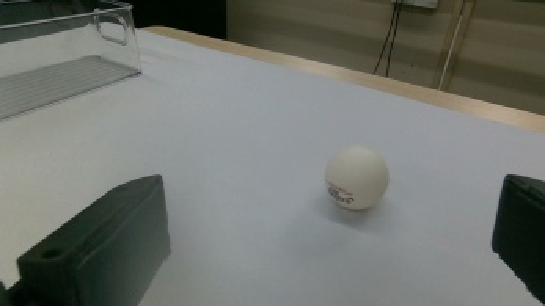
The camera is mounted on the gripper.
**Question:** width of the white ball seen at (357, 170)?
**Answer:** 3.8 centimeters, roughly.

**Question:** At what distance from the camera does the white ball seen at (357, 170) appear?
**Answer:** It's 20.4 centimeters away.

